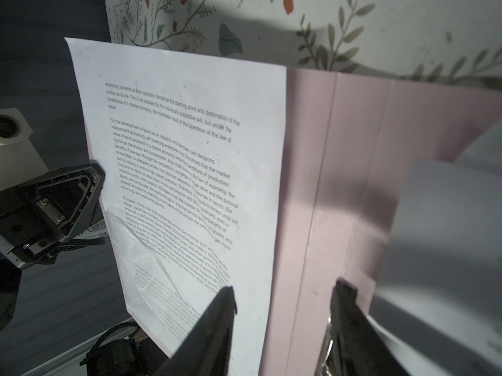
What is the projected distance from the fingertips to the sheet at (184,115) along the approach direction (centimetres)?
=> Approx. 8.6 centimetres.
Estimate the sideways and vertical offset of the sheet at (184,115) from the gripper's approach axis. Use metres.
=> It's 0.063 metres to the left and 0.052 metres up.
